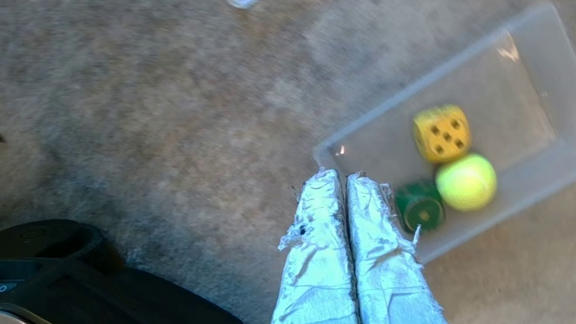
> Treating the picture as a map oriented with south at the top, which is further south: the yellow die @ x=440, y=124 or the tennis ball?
The yellow die.
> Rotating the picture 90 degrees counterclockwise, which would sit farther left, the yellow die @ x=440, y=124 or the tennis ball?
The yellow die.
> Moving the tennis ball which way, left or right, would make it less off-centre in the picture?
Left.
